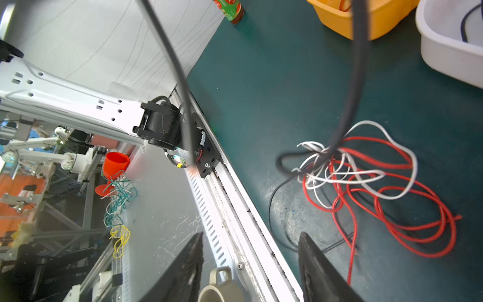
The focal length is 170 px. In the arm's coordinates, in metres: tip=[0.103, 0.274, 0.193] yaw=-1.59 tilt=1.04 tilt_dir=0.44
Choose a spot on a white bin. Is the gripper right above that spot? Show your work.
White bin: pixel (450, 55)
Spot straight below the gripper: (330, 232)
Error right in the picture ≈ 0.152 m
Error up in the picture ≈ 0.149 m
Picture right, in the arm's axes = (cos(yaw), sin(yaw)) = (cos(-1.59), sin(-1.59)) = (-0.019, -1.000)
Picture up, in the arm's axes = (-sin(yaw), cos(yaw)) = (1.000, -0.019)
Move = error right * picture right + error up * picture up = 0.152 * (-0.019, -1.000) + 0.149 * (1.000, -0.019) = (0.146, -0.155) m
Target = tip + move = (0.103, 0.274) + (0.146, -0.155) = (0.249, 0.119) m
Length of the move = sqrt(0.146^2 + (-0.155)^2) = 0.213 m
Lined up (within 0.02 m)? 0.213 >= 0.02, so no
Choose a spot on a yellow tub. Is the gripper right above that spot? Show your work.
Yellow tub: pixel (388, 11)
Spot straight below the gripper: (330, 232)
Error right in the picture ≈ 0.126 m
Error up in the picture ≈ 0.233 m
Picture right, in the arm's axes = (cos(yaw), sin(yaw)) = (cos(-1.59), sin(-1.59)) = (-0.019, -1.000)
Picture up, in the arm's axes = (-sin(yaw), cos(yaw)) = (1.000, -0.019)
Move = error right * picture right + error up * picture up = 0.126 * (-0.019, -1.000) + 0.233 * (1.000, -0.019) = (0.231, -0.130) m
Target = tip + move = (0.103, 0.274) + (0.231, -0.130) = (0.334, 0.144) m
Length of the move = sqrt(0.231^2 + (-0.130)^2) = 0.265 m
Lined up (within 0.02 m)? 0.265 >= 0.02, so no
